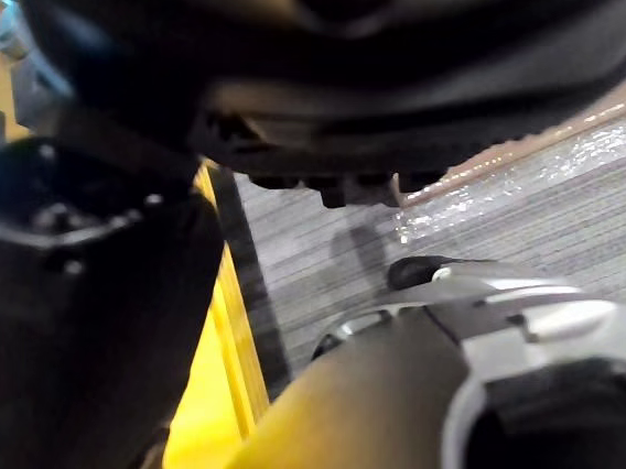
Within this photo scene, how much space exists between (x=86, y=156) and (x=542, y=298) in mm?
123

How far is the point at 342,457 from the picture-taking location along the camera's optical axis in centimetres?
7.5

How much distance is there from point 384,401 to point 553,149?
67.2 centimetres

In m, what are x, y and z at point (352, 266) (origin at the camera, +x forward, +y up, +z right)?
(0.669, -0.066, 0.078)

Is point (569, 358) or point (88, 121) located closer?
point (88, 121)

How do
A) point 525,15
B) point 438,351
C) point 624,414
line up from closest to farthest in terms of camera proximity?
point 525,15, point 624,414, point 438,351

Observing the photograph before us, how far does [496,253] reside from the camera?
1.952 ft

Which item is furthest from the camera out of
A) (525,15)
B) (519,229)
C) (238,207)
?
(238,207)

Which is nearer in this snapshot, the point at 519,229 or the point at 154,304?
the point at 154,304

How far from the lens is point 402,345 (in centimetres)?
9.3

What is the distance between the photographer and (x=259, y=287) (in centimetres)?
71.7

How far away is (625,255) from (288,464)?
0.696 metres

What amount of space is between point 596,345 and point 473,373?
2.9 centimetres

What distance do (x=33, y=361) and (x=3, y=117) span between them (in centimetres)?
84.5

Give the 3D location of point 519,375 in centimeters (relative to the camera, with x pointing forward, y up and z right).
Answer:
(7.9, -3.4, 5.0)

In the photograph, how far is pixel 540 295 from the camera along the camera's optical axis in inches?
4.31

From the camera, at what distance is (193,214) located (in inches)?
2.41

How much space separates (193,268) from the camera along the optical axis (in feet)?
0.199

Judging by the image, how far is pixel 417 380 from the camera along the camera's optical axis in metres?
0.091

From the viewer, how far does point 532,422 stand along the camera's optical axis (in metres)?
0.069

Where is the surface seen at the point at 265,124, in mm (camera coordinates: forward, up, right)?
(51, 16, -7)

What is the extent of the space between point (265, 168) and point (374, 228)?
2.023 feet

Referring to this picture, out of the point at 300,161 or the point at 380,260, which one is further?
the point at 380,260
